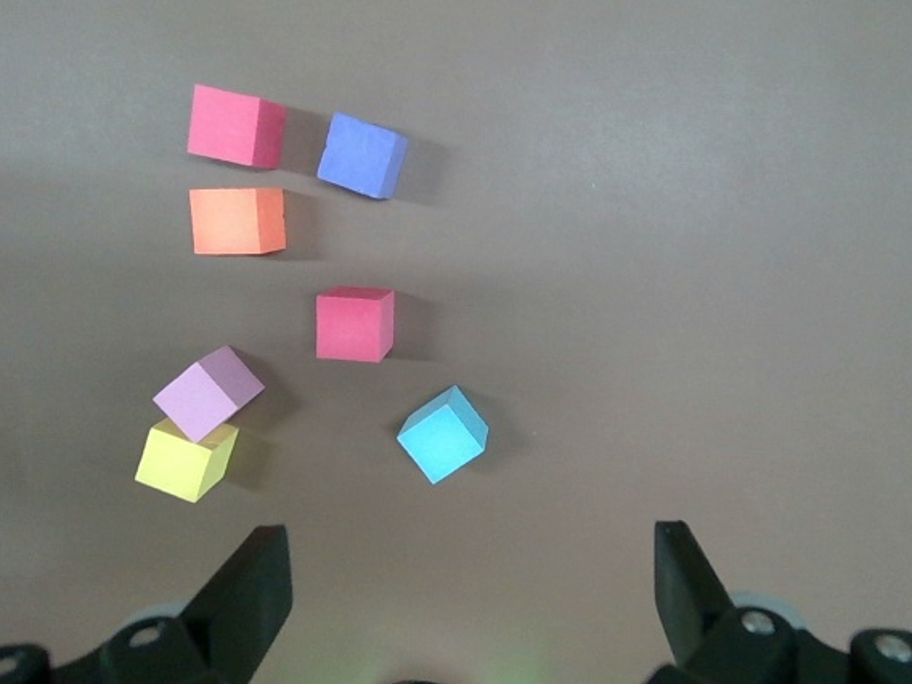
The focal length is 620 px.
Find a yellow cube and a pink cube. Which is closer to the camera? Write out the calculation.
Yellow cube: pixel (183, 469), depth ≈ 59.9 cm
Pink cube: pixel (233, 126), depth ≈ 54.2 cm
Compare the depths: 54.2 < 59.9
Closer: pink cube
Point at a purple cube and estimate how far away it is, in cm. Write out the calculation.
Pixel: (215, 386)
Edges: (188, 369), (229, 417)
Apparent span = sqrt((229 - 188)^2 + (417 - 369)^2) = 63 px
Actual span ≈ 5.8 cm
Depth = focal length * actual span / apparent span = 620 * 5.8 / 63 = 57.1 cm
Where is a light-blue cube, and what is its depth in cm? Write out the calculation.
Pixel: (443, 434)
Edges: (414, 459), (475, 411)
Apparent span = sqrt((475 - 414)^2 + (459 - 411)^2) = 78 px
Actual span ≈ 7.4 cm
Depth = focal length * actual span / apparent span = 620 * 7.4 / 78 = 58.8 cm
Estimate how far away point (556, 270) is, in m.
0.613
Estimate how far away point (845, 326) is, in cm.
61.2
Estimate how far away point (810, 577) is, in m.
0.660
